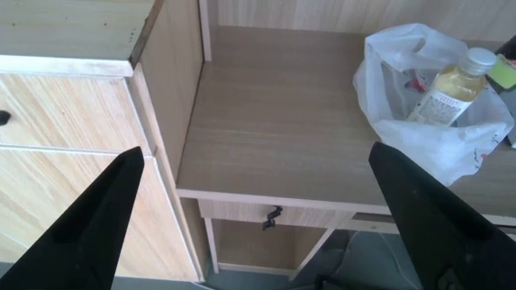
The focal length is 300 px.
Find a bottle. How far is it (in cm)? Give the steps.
Position in the image: (458, 84)
Endpoints: (437, 77), (471, 102)
Apparent span = √((471 - 437)² + (102 - 77)²) = 42 px
Real span ≈ 6.0 cm
Depth = focal length · real span / apparent span = 300 · 6.0 / 42 = 42.9 cm
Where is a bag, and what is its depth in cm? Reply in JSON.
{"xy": [409, 50], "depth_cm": 59.1}
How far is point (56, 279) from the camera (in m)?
0.074
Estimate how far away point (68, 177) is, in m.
0.466
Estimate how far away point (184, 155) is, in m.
0.535
